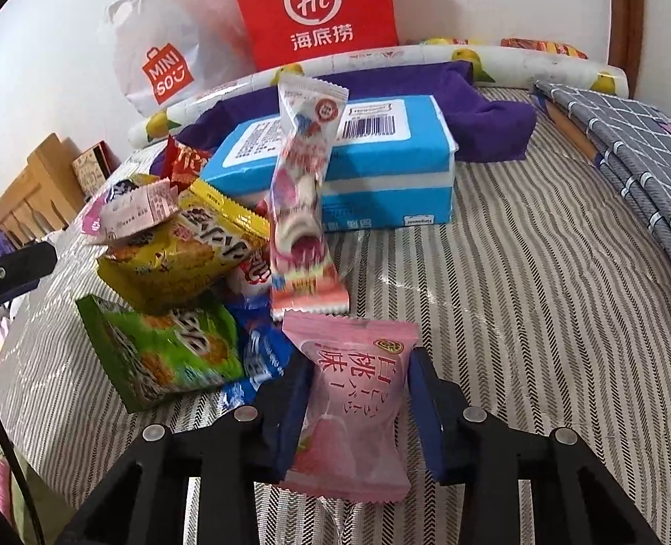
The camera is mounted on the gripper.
Find which of point <325, 129> and point <373, 235> lies farther from the camera.
Answer:
point <373, 235>
Depth to point <573, 410>, please.
Answer:
97 mm
depth of point <206, 376>
Answer:
124 mm
Depth to point <305, 133>, please.
Answer:
137 mm
Give me the range from the camera to point <407, 482>.
Answer:
89 mm
For the log: distance between point <407, 482> and point <325, 129>?
Answer:
154 mm
